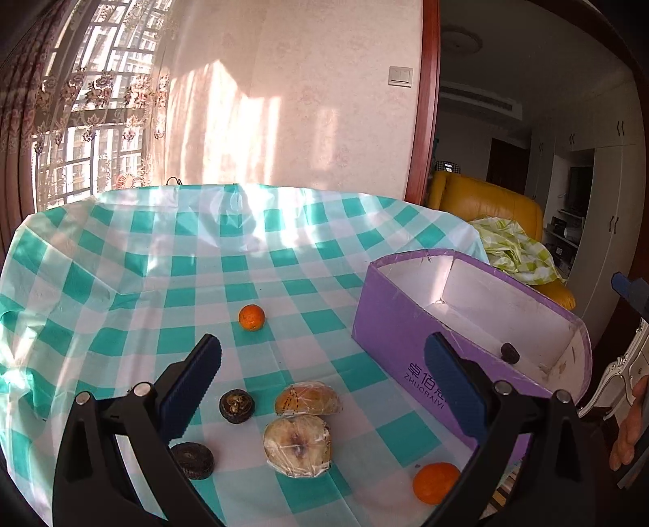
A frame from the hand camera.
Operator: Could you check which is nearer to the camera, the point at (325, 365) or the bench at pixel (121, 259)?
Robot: The point at (325, 365).
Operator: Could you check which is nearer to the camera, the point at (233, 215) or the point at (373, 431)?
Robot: The point at (373, 431).
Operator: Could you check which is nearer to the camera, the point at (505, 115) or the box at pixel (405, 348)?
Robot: The box at pixel (405, 348).
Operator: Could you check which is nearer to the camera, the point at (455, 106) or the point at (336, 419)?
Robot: The point at (336, 419).
